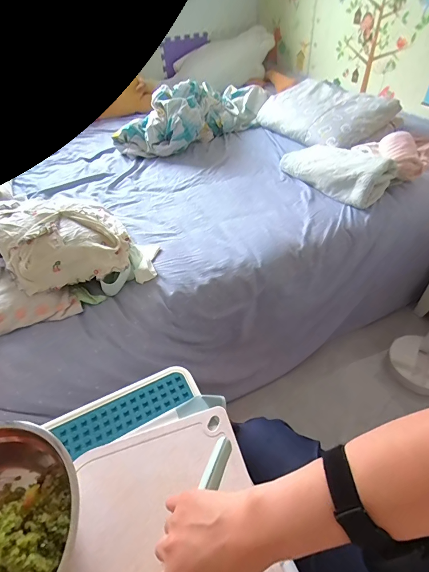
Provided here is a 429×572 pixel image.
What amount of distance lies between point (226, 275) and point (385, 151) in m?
0.78

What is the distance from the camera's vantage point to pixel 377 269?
1.10 m

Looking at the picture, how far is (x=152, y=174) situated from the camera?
1.28m

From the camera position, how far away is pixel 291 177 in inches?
46.54

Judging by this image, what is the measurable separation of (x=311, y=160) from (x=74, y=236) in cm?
82.0

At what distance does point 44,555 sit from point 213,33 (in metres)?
2.51

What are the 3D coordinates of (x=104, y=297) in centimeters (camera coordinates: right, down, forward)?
(-27.0, 2.7, 80.6)

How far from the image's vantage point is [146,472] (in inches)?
17.77

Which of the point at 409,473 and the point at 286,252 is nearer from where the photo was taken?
the point at 409,473

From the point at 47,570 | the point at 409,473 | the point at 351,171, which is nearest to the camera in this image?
the point at 409,473

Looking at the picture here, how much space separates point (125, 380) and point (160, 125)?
0.98 metres

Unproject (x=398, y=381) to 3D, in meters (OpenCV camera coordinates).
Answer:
(0.619, 0.322, 1.105)

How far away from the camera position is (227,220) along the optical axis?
101.5 centimetres

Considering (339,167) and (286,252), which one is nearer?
(286,252)

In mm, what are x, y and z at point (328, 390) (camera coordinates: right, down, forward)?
(407, 372, 1174)

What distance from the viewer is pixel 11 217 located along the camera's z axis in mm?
770

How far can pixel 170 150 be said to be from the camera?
1338mm

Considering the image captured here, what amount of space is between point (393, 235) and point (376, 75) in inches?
34.25

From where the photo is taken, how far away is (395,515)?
0.24m

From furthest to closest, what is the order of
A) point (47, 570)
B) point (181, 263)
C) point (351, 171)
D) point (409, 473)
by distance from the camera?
point (351, 171)
point (181, 263)
point (47, 570)
point (409, 473)

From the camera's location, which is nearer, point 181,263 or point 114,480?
point 114,480

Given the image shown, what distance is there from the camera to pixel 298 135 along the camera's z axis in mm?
1335

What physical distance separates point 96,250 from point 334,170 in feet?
2.50
